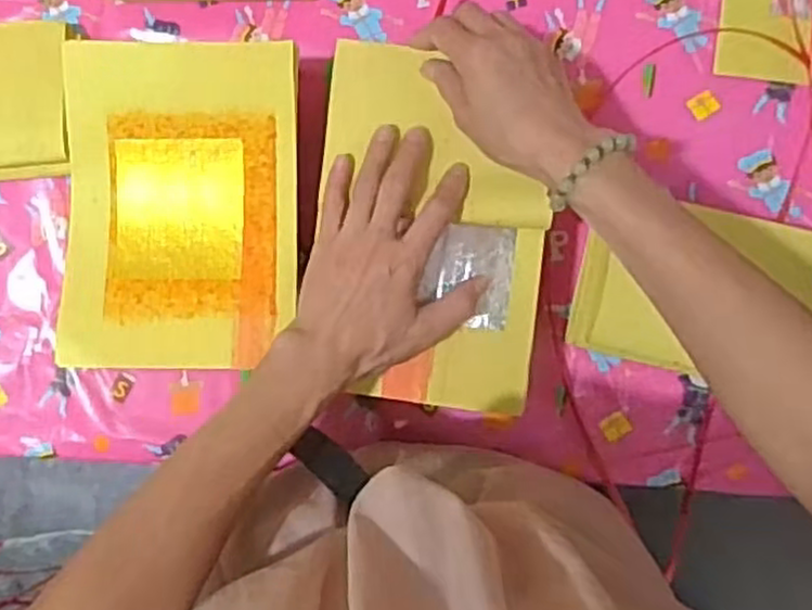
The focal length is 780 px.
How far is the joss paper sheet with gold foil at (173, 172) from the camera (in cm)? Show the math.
Opposite edges: (175, 42), (175, 370)
Physical size ≈ 22.8 cm
Apparent size = 370 - 42 = 328 px
Depth = focal length × physical size / apparent size = 780 × 22.8 / 328 = 54.2 cm
